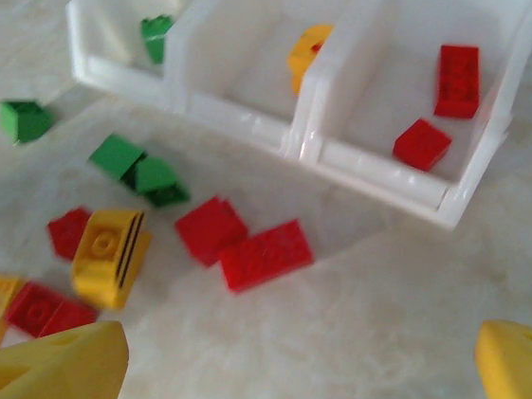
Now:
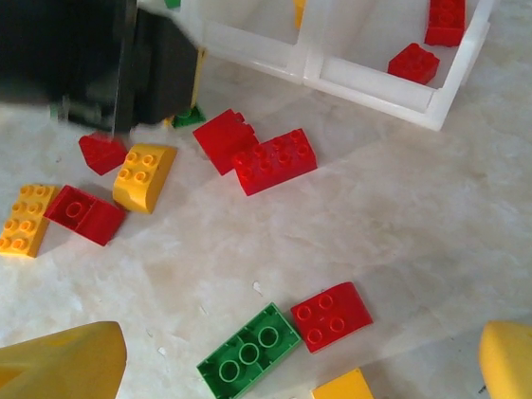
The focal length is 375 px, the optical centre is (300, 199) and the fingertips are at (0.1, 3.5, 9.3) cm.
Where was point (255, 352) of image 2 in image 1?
out of view
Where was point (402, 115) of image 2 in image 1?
[411, 208]
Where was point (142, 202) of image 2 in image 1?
[113, 296]
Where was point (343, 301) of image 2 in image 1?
out of view
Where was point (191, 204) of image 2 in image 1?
[170, 302]
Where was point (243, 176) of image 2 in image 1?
[230, 274]
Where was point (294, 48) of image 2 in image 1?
[290, 128]
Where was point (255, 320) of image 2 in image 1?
out of view
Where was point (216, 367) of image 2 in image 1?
out of view
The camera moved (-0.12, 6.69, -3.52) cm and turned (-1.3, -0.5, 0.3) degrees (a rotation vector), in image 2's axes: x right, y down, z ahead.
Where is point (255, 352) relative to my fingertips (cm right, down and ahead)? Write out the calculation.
In image 1: out of view, so can't triangulate
Depth by eye ~ 24.2 cm
Right of the camera = (x - centre x) * depth / focal length = (255 - 300) * 24.2 / 375 = -2.9 cm
Down from the camera = (y - centre y) * depth / focal length = (352 - 199) * 24.2 / 375 = 9.9 cm
From the fingertips = (right, down, depth) - fingertips = (-2.9, 9.9, 24.2) - (0.1, 3.5, 9.3) = (-3.0, 6.4, 14.9) cm
Between the fingers? no
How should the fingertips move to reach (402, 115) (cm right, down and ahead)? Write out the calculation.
In image 1: (411, 208)
Lens distortion: small
With the camera's turn undone = (411, 208) rotated by (1.3, 0.5, -0.3) degrees = (415, 199)
Parallax in y = 199 - 115 = 84 px
Pixels from centre = 199 - 199 = 0 px
Depth = (focal length * move down - pixels from centre * move ahead) / parallax = (375 * 6.69 - 0 * (-3.52)) / 84 = (2508.75 - 0) / 84 = 2508.75 / 84 = 29.9 cm
Right of the camera = (x - centre x) * depth / focal length = (402 - 300) * 29.9 / 375 = 8.1 cm
Down from the camera = (y - centre y) * depth / focal length = (115 - 199) * 29.9 / 375 = -6.7 cm
From the fingertips = (right, down, depth) - fingertips = (8.1, -6.7, 29.9) - (0.1, 3.5, 9.3) = (8.0, -10.2, 20.6) cm
Between the fingers? no
